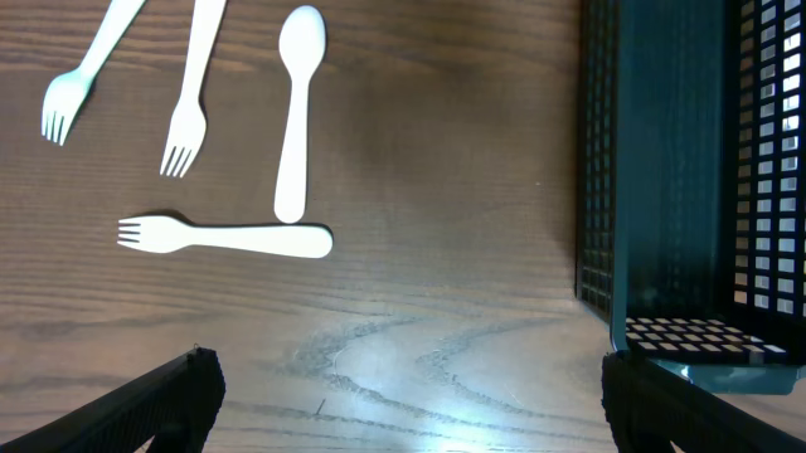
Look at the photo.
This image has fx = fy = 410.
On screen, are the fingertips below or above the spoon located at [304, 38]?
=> In the picture, the fingertips are below the spoon located at [304, 38].
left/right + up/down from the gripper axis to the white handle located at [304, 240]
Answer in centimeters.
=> Move the gripper 7.4 cm to the left and 6.9 cm down.
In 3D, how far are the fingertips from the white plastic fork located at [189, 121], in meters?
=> 0.282 m away.
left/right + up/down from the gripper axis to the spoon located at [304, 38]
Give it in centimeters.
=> The in-plane displacement from the gripper axis to the spoon located at [304, 38] amounts to 7.4 cm to the left and 6.5 cm up.
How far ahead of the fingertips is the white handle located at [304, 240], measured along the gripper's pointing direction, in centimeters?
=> That'd be 19.4 cm.
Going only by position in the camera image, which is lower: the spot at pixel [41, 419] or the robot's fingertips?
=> In the camera image, the spot at pixel [41, 419] appears lower than the robot's fingertips.
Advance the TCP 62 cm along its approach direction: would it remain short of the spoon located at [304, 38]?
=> No.
